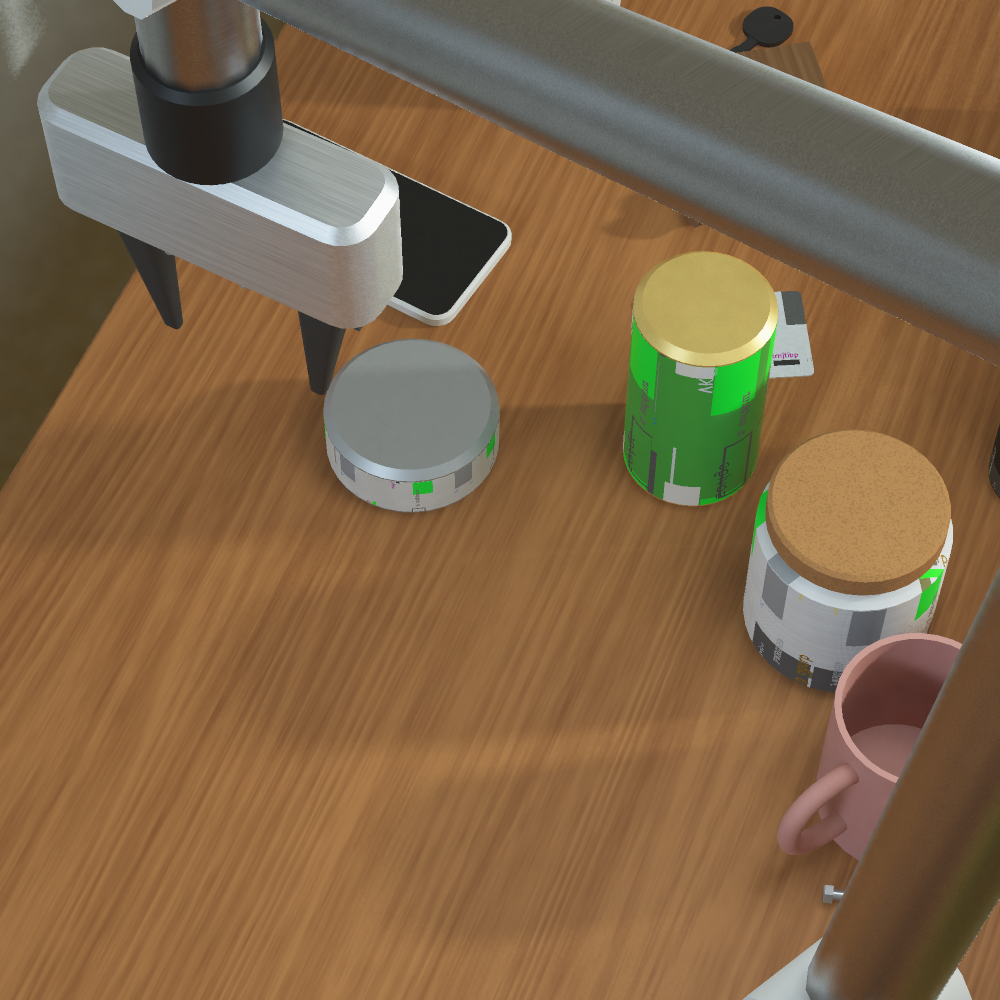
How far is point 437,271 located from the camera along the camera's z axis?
1.340 meters

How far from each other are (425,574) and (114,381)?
195 millimetres

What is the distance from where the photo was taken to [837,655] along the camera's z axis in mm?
1179

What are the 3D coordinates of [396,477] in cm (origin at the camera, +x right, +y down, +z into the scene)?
(-4.9, -1.1, 124.1)

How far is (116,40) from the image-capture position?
5.369 ft

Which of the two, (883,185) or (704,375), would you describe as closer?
(883,185)

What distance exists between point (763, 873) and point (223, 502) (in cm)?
32.0

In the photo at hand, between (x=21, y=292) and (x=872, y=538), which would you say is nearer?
(x=872, y=538)

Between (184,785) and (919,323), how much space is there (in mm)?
660

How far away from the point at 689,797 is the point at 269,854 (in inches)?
7.51

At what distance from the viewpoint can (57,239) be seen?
1.648 metres

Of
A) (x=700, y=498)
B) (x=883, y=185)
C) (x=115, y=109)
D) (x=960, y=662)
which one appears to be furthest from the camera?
(x=700, y=498)

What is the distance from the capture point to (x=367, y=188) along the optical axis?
947 mm

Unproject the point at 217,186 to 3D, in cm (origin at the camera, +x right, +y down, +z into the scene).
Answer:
(-10.3, -11.4, 95.0)

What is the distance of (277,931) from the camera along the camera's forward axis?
3.762ft

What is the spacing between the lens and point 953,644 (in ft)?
3.721

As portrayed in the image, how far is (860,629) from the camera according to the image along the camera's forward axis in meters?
1.159

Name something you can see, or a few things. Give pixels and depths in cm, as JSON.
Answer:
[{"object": "jar", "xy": [845, 553], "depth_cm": 113.8}]
